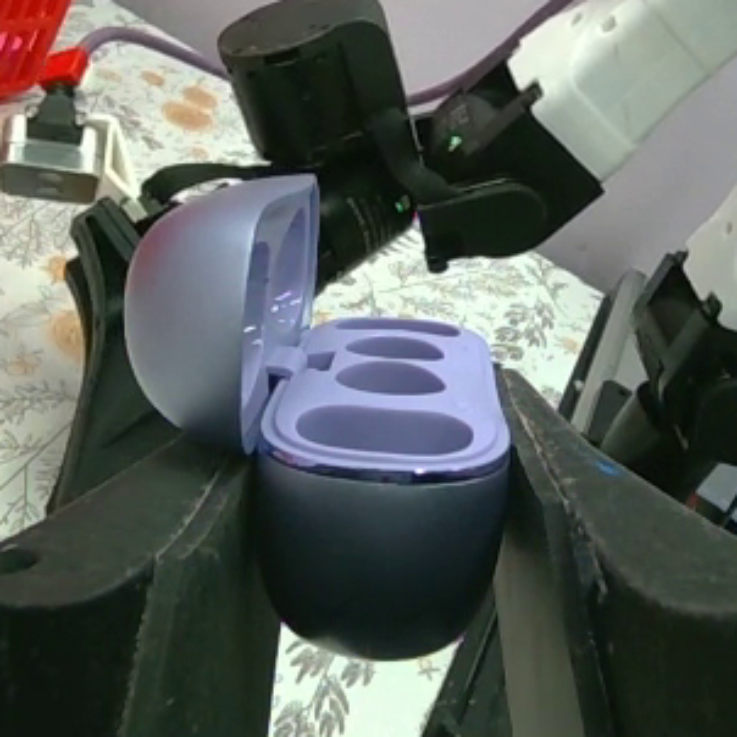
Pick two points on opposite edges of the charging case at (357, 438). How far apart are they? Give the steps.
Actual size ≈ 5.4 cm
Opposite edges: (208, 194), (468, 619)
Apparent size = √((468 − 208)² + (619 − 194)²) = 498 px
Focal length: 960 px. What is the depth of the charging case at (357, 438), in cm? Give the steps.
Distance from the camera = focal length × actual size / apparent size = 960 × 5.4 / 498 = 10.4 cm
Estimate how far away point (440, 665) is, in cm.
42.3
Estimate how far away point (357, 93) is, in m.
0.398
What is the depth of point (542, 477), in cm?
9.9
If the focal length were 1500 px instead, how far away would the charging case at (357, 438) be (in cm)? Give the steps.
Distance from the camera = focal length × actual size / apparent size = 1500 × 5.4 / 498 = 16.3 cm
